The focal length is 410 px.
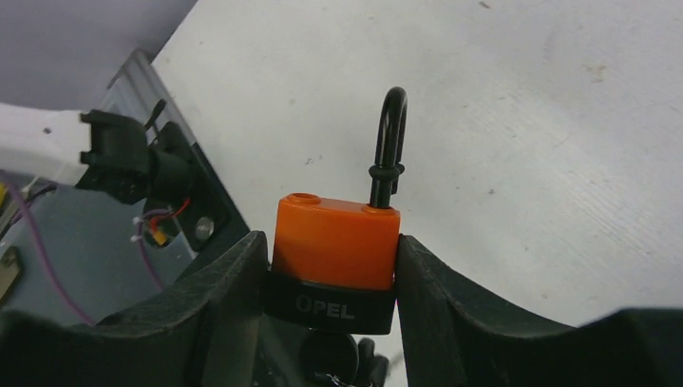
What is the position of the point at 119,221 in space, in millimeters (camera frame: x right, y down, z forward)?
(-333, 41, 613)

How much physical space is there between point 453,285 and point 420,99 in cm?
34.2

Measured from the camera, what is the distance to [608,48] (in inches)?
13.26

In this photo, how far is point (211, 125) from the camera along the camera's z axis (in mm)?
562

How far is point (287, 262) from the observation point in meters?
0.138

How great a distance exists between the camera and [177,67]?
2.058 feet

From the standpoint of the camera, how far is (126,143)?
448 millimetres

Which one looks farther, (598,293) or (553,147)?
(553,147)

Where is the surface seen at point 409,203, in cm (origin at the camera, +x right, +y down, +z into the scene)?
(6.5, 0.9, 39.6)

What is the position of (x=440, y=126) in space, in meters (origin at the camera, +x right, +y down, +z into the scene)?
(0.095, -0.064, 0.395)

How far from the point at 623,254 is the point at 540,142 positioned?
10.7 centimetres

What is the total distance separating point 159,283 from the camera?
540 millimetres

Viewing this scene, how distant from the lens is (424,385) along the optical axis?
94 mm

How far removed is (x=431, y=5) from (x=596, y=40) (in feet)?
0.530

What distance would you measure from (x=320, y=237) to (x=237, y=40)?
510mm

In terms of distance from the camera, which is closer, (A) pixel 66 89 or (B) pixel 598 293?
(B) pixel 598 293

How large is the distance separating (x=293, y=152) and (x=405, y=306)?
37.8 cm

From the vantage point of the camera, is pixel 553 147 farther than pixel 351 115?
No

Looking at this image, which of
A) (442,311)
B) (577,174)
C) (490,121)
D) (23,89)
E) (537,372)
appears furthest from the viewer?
(23,89)

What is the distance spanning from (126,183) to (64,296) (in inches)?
13.08

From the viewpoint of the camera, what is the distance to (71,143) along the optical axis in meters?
0.409

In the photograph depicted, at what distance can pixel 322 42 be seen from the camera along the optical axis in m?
0.492

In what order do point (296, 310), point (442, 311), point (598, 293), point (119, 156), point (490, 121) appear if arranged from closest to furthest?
point (442, 311)
point (296, 310)
point (598, 293)
point (490, 121)
point (119, 156)
